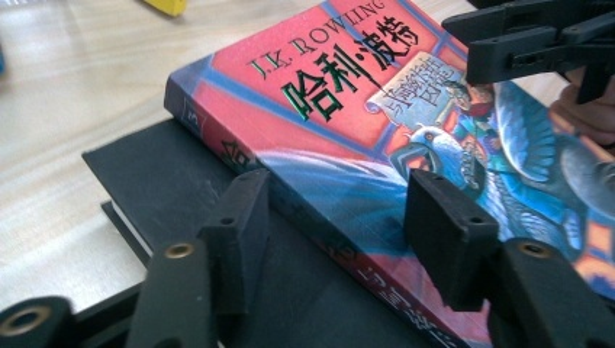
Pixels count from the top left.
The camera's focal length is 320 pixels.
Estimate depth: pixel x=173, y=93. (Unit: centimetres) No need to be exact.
10
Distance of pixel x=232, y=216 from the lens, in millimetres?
69
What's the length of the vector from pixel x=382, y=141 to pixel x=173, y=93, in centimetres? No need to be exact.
7
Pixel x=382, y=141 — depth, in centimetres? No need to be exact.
12
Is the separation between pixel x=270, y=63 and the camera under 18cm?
Yes.
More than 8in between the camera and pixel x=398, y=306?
No.
